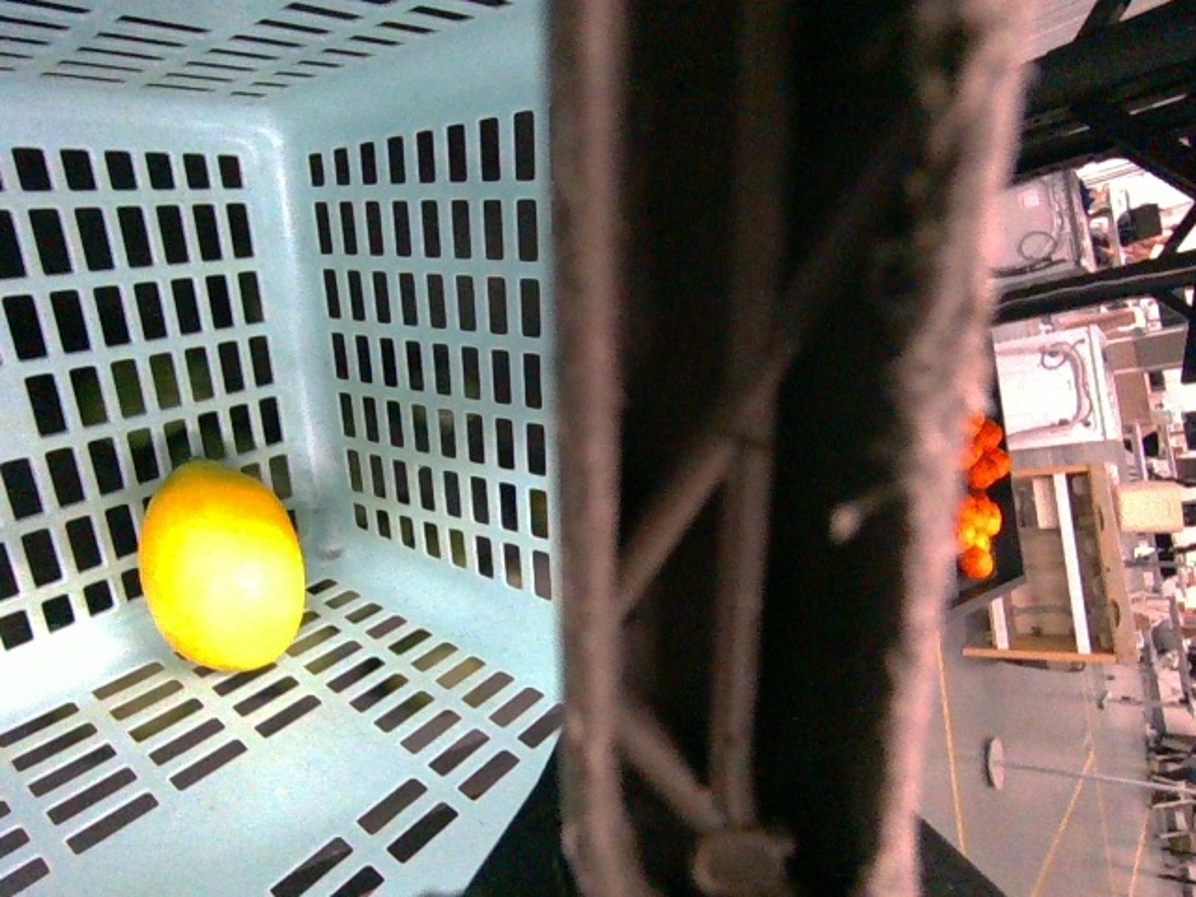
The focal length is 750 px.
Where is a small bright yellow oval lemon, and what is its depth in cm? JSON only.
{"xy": [221, 567], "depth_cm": 27.0}
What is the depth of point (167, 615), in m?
0.271
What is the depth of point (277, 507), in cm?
29.7
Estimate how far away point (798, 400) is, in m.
0.066
